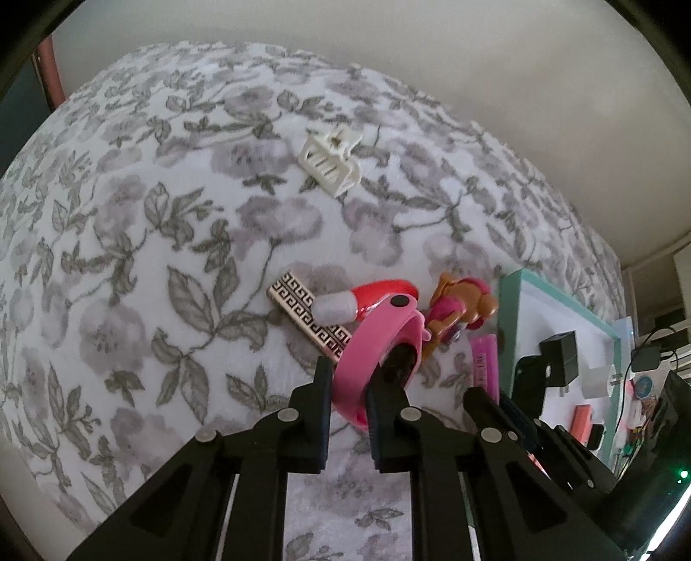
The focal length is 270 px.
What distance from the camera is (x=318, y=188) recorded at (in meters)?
0.209

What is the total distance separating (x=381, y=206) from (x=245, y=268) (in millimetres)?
124

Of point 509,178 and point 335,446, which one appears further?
point 509,178

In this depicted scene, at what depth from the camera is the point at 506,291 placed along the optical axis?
20.9 centimetres

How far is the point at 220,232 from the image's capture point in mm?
178

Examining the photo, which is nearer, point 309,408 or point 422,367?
point 309,408

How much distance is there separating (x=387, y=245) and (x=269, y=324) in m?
0.109

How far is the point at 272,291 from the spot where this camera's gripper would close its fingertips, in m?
0.066

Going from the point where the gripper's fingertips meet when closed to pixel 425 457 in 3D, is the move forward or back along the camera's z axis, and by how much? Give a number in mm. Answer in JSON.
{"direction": "back", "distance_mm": 72}

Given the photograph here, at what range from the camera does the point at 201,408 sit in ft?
0.466

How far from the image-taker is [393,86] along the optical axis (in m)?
0.294

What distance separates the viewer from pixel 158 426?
5.10 inches

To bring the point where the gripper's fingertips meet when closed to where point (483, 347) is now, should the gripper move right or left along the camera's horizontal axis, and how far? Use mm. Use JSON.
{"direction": "right", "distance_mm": 92}

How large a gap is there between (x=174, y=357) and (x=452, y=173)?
1.017ft

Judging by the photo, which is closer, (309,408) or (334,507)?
(309,408)

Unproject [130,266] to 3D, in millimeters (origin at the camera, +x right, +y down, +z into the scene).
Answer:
(-164, -23, 153)

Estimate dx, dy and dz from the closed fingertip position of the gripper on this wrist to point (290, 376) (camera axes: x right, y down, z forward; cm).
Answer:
(-3.5, 1.6, 3.2)

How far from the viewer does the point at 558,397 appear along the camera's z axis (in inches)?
8.04

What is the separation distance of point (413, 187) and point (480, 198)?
0.277ft

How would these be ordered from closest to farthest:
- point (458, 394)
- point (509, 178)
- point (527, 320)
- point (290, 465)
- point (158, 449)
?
point (290, 465), point (158, 449), point (458, 394), point (527, 320), point (509, 178)

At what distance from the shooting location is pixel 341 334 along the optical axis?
16.3cm

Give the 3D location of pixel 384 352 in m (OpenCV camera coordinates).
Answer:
(0.015, 0.021, 0.097)

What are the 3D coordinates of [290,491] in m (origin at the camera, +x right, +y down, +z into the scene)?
(-0.035, 0.129, 0.139)

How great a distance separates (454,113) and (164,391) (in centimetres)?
47.7

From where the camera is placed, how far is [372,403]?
0.279 ft

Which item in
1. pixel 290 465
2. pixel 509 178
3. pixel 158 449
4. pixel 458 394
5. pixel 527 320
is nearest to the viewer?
pixel 290 465

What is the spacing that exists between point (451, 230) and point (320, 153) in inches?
5.32
